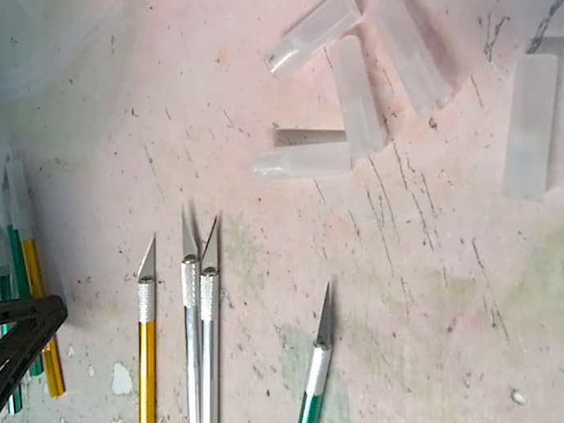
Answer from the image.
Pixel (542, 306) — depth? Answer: 6.5 inches
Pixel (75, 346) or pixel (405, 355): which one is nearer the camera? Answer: pixel (405, 355)
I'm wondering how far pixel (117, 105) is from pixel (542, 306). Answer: 9.2 inches
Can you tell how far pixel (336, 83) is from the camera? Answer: 7.8 inches
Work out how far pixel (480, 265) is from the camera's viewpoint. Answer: 7.0 inches
